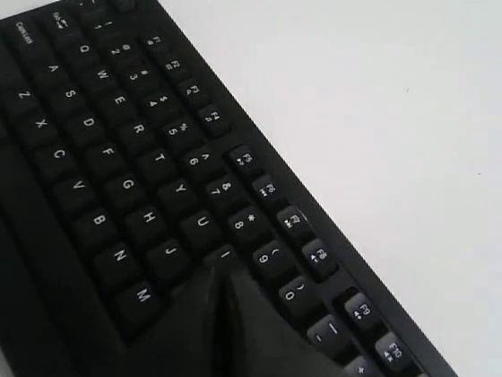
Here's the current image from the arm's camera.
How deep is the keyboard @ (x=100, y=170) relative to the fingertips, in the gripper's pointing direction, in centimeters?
9.2 centimeters
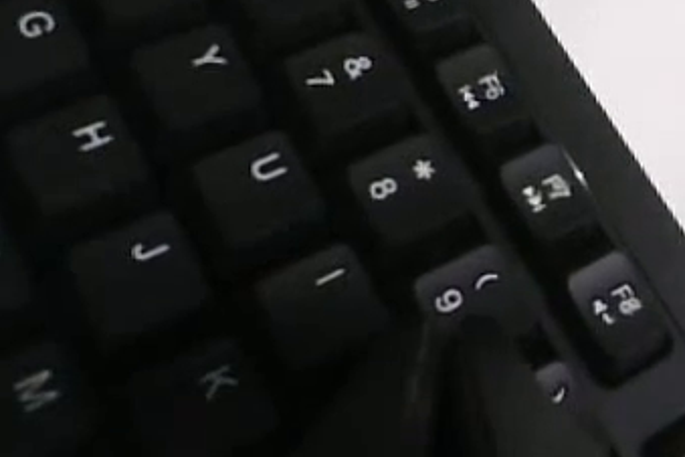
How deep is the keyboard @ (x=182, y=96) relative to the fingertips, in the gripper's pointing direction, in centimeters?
3.5 centimeters
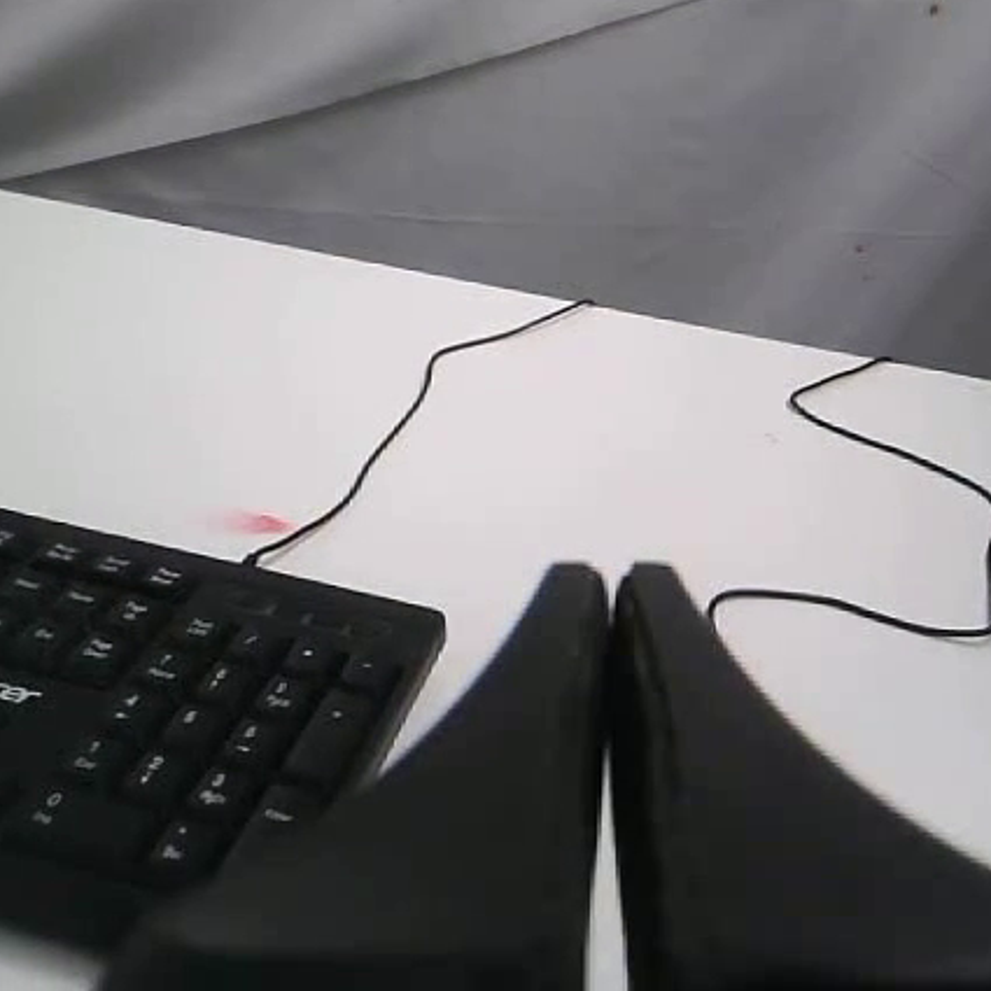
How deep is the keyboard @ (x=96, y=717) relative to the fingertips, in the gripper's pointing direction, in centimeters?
18.6 centimeters
